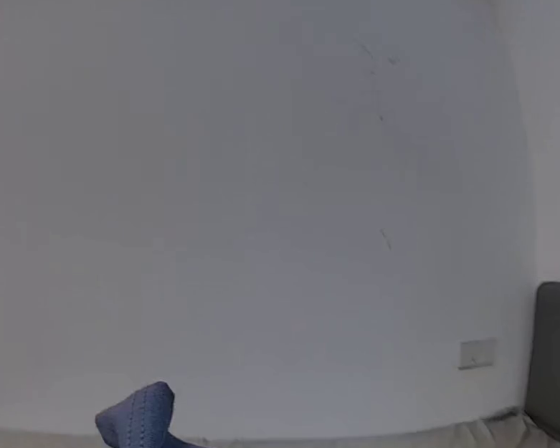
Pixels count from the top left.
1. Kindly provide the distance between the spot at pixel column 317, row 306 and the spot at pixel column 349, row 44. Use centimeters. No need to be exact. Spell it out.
Eighty-eight centimetres.
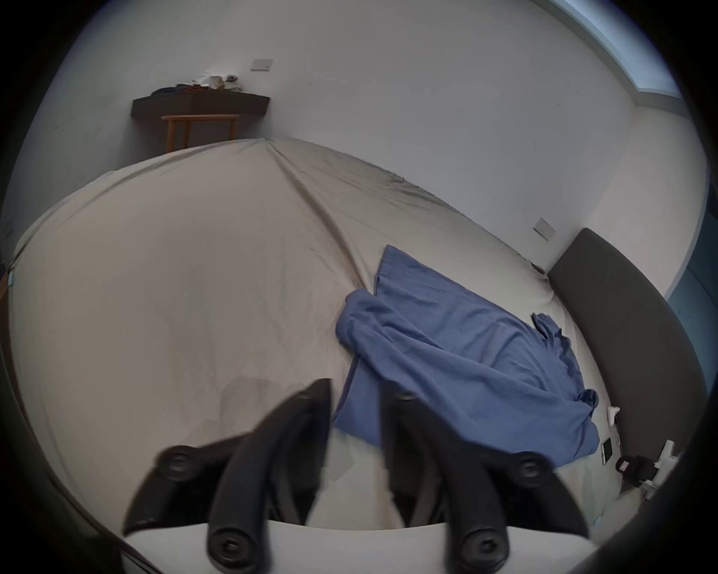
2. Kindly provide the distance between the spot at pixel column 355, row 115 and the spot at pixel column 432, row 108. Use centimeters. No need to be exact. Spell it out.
Forty-three centimetres.
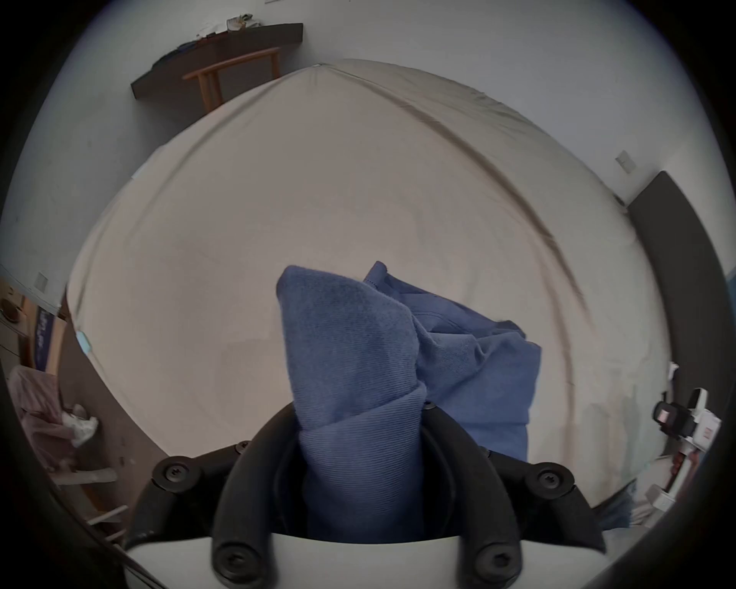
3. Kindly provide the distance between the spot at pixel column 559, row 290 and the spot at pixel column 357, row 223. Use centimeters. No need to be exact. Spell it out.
Twenty-nine centimetres.
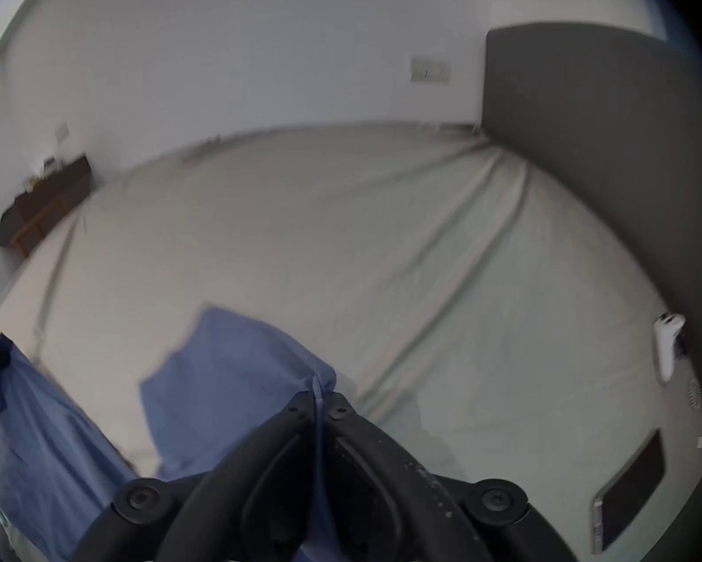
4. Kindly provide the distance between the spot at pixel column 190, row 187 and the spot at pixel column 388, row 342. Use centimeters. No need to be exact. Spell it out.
Sixty-three centimetres.
